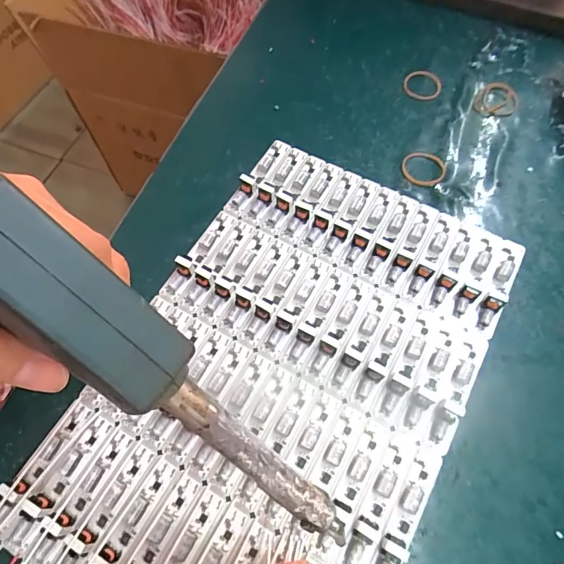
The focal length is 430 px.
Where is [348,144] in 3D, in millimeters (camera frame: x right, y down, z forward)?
(51, -105, 327)

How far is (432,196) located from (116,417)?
0.824ft

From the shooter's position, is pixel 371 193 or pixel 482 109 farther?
pixel 482 109

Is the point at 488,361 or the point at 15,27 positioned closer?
the point at 488,361

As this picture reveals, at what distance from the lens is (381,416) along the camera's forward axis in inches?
9.44

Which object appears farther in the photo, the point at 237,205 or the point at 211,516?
the point at 237,205

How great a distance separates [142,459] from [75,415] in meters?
0.047

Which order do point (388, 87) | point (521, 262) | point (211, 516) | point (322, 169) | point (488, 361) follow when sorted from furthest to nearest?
point (388, 87)
point (322, 169)
point (521, 262)
point (488, 361)
point (211, 516)

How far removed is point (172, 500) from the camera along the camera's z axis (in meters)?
0.223

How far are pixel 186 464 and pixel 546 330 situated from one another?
22.5 centimetres

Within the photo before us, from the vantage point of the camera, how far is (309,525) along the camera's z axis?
159mm

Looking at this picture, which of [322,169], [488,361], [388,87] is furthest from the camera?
[388,87]

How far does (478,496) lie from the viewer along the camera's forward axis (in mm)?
223

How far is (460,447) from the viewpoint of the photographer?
9.10 inches

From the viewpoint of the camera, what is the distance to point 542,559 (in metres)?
0.210

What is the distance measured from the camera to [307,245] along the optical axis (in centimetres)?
28.8

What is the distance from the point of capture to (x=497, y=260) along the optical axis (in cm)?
27.6

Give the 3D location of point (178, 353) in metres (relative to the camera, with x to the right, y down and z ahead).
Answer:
(-0.033, 0.022, 0.135)

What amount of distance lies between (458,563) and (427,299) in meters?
0.140

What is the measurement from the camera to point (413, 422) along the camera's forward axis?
0.235 m

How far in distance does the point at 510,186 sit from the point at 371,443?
20.9 cm

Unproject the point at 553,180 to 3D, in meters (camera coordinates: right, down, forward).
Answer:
(0.198, -0.074, 0.309)
